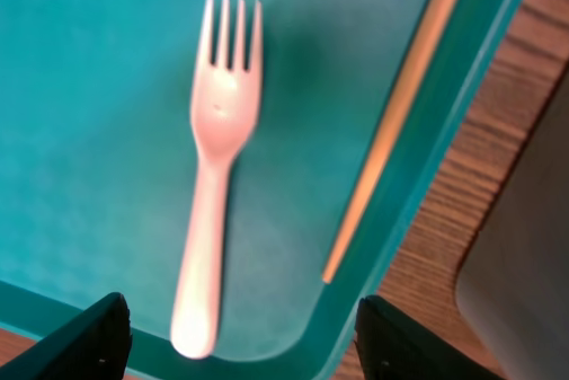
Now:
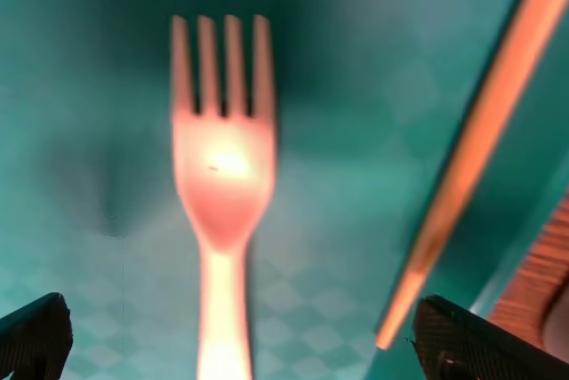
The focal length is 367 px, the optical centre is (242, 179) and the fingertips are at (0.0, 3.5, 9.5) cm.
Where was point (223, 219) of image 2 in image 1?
[218, 143]
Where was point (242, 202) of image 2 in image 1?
[232, 133]
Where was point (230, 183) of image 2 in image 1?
[226, 118]
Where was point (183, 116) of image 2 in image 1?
[202, 64]
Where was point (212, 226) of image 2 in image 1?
[209, 147]
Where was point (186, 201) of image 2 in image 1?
[195, 128]
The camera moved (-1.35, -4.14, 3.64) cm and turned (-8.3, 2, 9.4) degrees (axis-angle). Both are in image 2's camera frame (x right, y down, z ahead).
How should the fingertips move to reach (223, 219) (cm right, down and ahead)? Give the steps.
In image 1: (218, 143)
Lens distortion: small
With the camera's turn undone = (218, 143) rotated by (8.3, -2, -9.4) degrees = (194, 94)
Shift in y = 94 - 219 = -125 px
Pixels from centre = 94 - 179 = -85 px
Depth = (focal length * move down - pixels from centre * move ahead) / shift = (367 * (-4.14) - (-85) * 3.64) / (-125) = (-1519.38 - (-309.4)) / (-125) = -1209.98 / (-125) = 9.7 cm
Right of the camera = (x - centre x) * depth / focal length = (223 - 242) * 9.7 / 367 = -0.5 cm
Down from the camera = (y - centre y) * depth / focal length = (219 - 179) * 9.7 / 367 = 1.1 cm
Offset = (right, down, depth) - fingertips = (-0.5, 1.1, 9.7) - (0.0, 3.5, 9.5) = (-0.5, -2.4, 0.2) cm
Between the fingers? no
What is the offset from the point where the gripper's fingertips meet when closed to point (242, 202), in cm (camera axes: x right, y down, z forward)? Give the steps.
In image 1: (232, 133)
Lens distortion: small
With the camera's turn undone = (232, 133) rotated by (8.3, -2, -9.4) degrees = (207, 81)
Shift in y = 81 - 202 = -121 px
Pixels from centre = 81 - 179 = -98 px
Depth = (focal length * move down - pixels from centre * move ahead) / shift = (367 * (-4.14) - (-98) * 3.64) / (-121) = (-1519.38 - (-356.72)) / (-121) = -1162.66 / (-121) = 9.6 cm
Right of the camera = (x - centre x) * depth / focal length = (242 - 242) * 9.6 / 367 = 0.0 cm
Down from the camera = (y - centre y) * depth / focal length = (202 - 179) * 9.6 / 367 = 0.6 cm
Offset = (right, down, depth) - fingertips = (0.0, 0.6, 9.6) - (0.0, 3.5, 9.5) = (0.0, -2.9, 0.1) cm
Between the fingers? no
